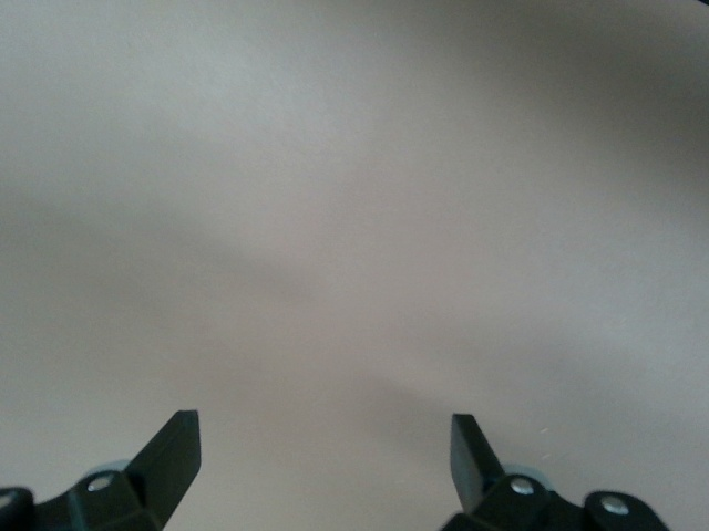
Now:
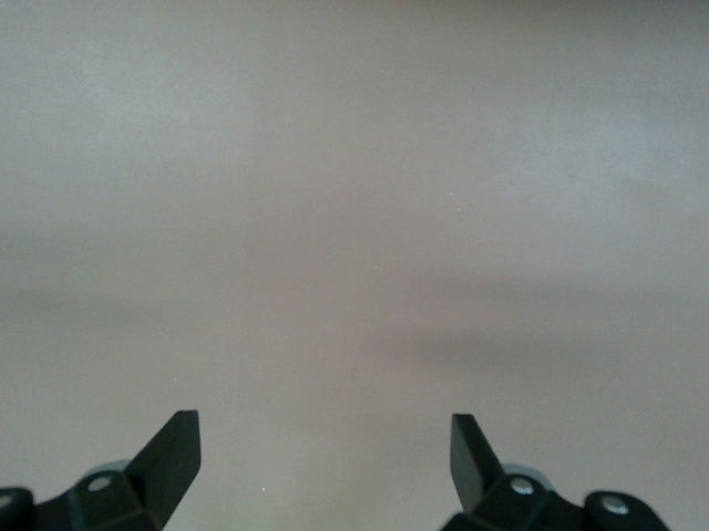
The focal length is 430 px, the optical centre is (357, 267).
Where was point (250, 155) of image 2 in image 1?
[292, 275]
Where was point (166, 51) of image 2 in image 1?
[236, 104]
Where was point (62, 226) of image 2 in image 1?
[23, 266]
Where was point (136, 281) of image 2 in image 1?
[85, 370]
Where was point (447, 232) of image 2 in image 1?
hidden
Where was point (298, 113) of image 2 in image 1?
[377, 247]
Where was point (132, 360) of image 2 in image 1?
[41, 461]
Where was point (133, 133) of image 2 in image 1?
[153, 189]
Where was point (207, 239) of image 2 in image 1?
[193, 357]
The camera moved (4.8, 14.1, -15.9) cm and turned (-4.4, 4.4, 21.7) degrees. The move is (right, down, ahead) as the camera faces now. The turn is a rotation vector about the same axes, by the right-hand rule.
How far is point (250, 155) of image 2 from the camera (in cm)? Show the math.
Same point in image 1: (292, 275)
Lens distortion: small
Without the rotation = (292, 275) rotated by (4.4, -4.4, -21.7) degrees = (260, 273)
Parallax in y = 273 - 155 = 118 px
Pixels from centre = 273 - 267 = 6 px
Depth = (focal length · move down - pixels from centre · move ahead) / parallax = (430 · 14.1 - 6 · (-15.9)) / 118 = (6063 - (-95.4)) / 118 = 6158.4 / 118 = 52.2 cm
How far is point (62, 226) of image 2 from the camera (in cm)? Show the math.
Same point in image 1: (23, 266)
Lens distortion: small
Without the rotation = (23, 266) rotated by (4.4, -4.4, -21.7) degrees = (-11, 370)
Parallax in y = 370 - 226 = 144 px
Pixels from centre = 370 - 267 = 103 px
Depth = (focal length · move down - pixels from centre · move ahead) / parallax = (430 · 14.1 - 103 · (-15.9)) / 144 = (6063 - (-1637.7)) / 144 = 7700.7 / 144 = 53.5 cm
